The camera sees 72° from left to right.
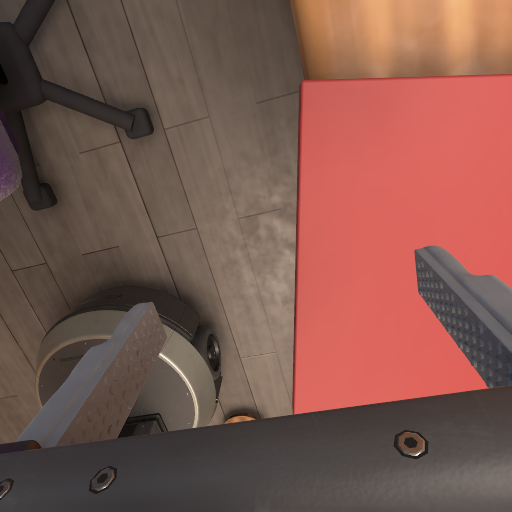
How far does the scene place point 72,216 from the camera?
3.542 feet

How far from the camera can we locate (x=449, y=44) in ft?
0.781

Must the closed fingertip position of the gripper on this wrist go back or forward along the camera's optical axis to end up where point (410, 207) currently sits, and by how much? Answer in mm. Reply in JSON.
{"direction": "forward", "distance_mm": 100}

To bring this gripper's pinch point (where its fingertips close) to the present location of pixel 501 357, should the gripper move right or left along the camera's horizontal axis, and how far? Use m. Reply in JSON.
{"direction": "right", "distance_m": 0.048}

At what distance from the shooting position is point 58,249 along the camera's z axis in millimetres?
1126

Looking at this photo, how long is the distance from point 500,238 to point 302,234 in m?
0.142

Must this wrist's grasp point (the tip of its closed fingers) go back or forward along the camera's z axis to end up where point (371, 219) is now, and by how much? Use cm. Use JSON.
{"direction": "forward", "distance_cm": 10.6}

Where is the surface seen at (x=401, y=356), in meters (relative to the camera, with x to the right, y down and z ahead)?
(0.124, 0.085, 0.301)

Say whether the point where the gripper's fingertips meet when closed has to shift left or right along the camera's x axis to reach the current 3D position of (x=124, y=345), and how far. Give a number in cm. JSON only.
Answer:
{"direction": "left", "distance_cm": 5.8}

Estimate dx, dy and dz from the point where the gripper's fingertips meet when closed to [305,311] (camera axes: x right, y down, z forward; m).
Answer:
(0.030, 0.028, 0.139)

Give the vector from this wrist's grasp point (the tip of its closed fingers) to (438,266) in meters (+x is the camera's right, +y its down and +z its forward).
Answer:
(0.052, -0.014, -0.029)

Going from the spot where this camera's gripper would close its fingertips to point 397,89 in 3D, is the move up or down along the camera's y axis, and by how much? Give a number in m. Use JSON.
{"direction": "up", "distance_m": 0.123}

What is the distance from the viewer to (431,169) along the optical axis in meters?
0.241

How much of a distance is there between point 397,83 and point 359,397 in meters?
0.256

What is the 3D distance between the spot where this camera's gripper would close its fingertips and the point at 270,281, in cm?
97.0

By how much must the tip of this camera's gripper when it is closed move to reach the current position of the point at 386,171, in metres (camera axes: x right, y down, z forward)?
(0.079, -0.076, 0.092)

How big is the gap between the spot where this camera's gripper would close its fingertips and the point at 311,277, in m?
0.131

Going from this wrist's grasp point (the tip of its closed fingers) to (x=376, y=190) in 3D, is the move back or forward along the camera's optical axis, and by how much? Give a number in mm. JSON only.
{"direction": "forward", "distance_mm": 98}

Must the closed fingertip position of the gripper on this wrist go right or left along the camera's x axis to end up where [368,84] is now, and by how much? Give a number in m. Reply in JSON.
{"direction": "right", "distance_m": 0.061}

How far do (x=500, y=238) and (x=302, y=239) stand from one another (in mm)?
142
